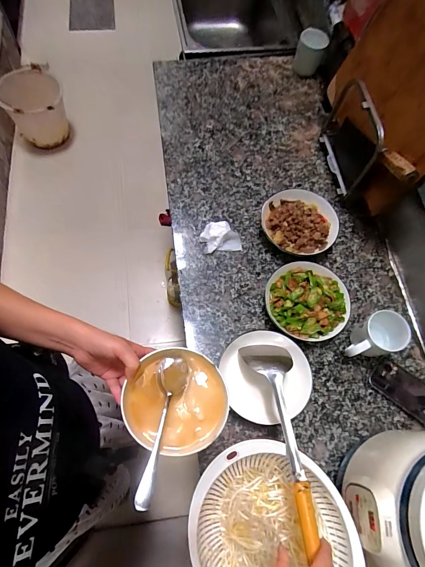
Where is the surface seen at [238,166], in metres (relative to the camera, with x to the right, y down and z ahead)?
(0.063, -0.286, 0.810)

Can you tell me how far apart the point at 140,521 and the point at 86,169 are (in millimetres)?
1769

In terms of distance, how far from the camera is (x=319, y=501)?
469mm

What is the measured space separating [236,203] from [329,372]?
0.438 m

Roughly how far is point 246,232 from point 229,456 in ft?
1.590

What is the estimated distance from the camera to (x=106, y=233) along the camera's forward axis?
176.3 cm

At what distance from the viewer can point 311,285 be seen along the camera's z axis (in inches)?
25.29

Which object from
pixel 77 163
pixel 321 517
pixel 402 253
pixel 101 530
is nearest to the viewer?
pixel 321 517

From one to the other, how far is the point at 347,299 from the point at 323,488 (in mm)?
362

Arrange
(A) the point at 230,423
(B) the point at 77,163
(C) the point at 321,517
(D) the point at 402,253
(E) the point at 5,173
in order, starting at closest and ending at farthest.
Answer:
(C) the point at 321,517, (A) the point at 230,423, (D) the point at 402,253, (E) the point at 5,173, (B) the point at 77,163

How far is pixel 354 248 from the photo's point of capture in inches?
29.37

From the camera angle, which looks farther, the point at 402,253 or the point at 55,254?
the point at 55,254

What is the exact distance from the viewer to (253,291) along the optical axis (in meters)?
0.678

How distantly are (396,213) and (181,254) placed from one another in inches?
19.19

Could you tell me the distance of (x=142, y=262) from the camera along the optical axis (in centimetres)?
164.0

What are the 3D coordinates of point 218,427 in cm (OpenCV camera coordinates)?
(0.8, 18.4, 37.7)

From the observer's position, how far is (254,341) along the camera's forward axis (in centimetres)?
61.0

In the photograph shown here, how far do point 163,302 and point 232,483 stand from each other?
3.407 ft

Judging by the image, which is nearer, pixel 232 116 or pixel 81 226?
pixel 232 116

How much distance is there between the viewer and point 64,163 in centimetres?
179.3

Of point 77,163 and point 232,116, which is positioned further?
point 77,163

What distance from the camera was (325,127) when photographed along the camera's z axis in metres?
0.836

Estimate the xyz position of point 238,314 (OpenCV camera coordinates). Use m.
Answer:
(0.054, 0.069, 0.654)
